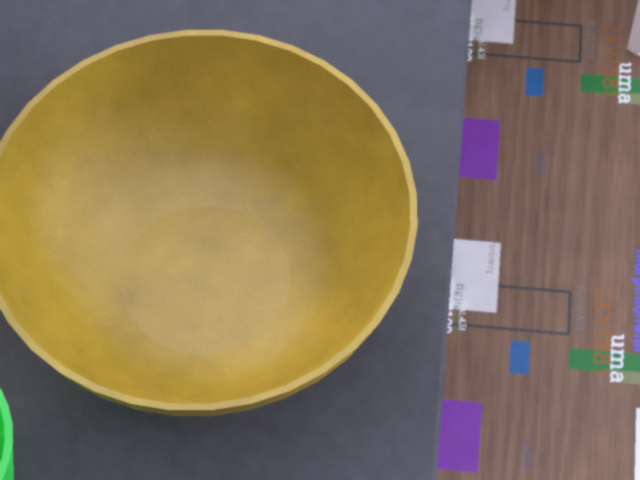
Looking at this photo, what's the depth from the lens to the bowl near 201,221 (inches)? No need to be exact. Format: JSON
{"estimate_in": 36}
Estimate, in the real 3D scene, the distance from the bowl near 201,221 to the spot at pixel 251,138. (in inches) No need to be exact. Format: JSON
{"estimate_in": 2}
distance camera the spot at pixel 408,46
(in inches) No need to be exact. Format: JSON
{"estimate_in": 38}
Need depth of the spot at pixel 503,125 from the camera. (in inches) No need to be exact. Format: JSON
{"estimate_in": 75}
